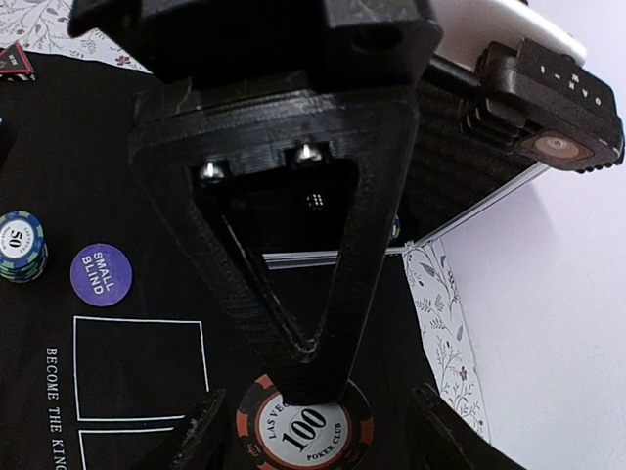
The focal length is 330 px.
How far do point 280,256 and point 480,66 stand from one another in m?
0.214

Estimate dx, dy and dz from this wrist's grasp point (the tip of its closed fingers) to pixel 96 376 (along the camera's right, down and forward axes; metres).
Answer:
(-0.145, 0.042, 0.079)

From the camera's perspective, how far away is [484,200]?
0.287 metres

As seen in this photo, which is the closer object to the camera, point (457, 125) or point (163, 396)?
point (163, 396)

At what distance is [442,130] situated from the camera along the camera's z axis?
32.2 centimetres

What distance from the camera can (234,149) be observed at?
65 millimetres

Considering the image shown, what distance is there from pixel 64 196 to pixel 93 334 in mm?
109

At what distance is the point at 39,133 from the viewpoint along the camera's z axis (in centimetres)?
20.9

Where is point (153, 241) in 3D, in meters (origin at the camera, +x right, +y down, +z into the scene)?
(-0.125, 0.007, 0.239)

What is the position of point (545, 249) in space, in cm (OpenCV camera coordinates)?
(28.7, 2.0, 34.7)

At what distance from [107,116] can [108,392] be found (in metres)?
0.236

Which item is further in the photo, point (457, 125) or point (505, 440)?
point (505, 440)

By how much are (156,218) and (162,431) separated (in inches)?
6.35

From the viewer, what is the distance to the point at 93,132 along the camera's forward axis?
0.242 m

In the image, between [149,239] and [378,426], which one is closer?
[149,239]

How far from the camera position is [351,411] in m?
0.084

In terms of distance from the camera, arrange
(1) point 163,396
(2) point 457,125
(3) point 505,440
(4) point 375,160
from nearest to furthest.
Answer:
(4) point 375,160
(1) point 163,396
(2) point 457,125
(3) point 505,440

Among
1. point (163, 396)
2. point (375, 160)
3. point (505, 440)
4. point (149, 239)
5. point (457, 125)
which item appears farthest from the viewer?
point (505, 440)

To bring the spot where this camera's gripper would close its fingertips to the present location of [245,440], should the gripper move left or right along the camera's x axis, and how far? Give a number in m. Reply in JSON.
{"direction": "left", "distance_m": 0.022}

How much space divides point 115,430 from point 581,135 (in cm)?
27.2

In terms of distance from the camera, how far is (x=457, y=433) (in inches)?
2.46

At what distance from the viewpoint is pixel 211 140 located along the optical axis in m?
0.064

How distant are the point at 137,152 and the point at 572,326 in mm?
439

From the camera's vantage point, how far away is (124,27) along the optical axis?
4.5 centimetres

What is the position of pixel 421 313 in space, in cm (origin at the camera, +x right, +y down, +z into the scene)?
(12.9, 9.8, 38.2)

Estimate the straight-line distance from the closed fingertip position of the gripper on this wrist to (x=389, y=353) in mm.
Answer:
253

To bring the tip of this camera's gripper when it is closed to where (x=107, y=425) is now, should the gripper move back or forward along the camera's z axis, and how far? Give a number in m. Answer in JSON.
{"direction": "forward", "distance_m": 0.068}
